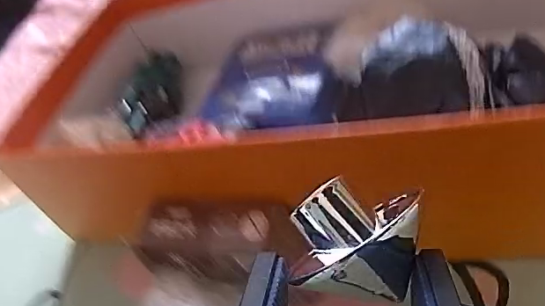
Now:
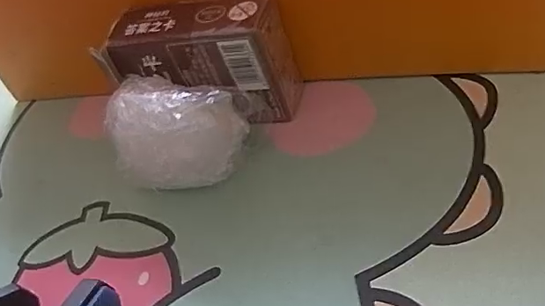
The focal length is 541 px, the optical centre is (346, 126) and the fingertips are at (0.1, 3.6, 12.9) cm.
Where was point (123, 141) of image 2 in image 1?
out of view
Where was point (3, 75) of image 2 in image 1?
[54, 218]
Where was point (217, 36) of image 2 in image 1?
[232, 251]
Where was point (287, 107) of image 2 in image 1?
[308, 293]
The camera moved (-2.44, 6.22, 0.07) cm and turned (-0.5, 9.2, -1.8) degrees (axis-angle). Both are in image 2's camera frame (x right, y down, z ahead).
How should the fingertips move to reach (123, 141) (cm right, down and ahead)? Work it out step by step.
In image 1: out of view, so can't triangulate
Estimated depth ≈ 14.8 cm
Right of the camera ≈ -6.5 cm
Down from the camera ≈ 0.4 cm
From the fingertips = (right, down, depth) - fingertips = (-6.5, 0.4, 14.8) - (0.1, 3.6, 12.9) = (-6.6, -3.2, 1.9) cm
Between the fingers? no
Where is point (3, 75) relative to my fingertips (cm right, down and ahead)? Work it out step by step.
In image 1: (54, 218)
Lens distortion: too large to triangulate
Estimated depth ≈ 21.0 cm
Right of the camera ≈ -15.6 cm
Down from the camera ≈ -2.3 cm
From the fingertips = (right, down, depth) - fingertips = (-15.6, -2.3, 21.0) - (0.1, 3.6, 12.9) = (-15.7, -5.9, 8.1) cm
Between the fingers? no
